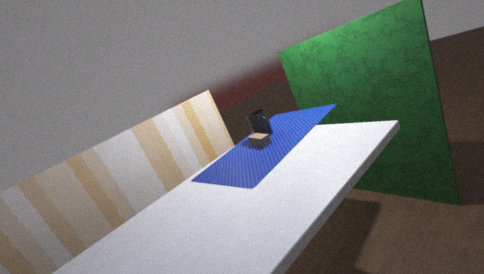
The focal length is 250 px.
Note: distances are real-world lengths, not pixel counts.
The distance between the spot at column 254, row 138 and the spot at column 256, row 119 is 10 cm.
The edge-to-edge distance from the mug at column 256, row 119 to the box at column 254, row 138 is 1 cm.
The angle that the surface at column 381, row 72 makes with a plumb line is 0°.
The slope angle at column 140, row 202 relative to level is 90°.
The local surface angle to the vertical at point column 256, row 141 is 0°.
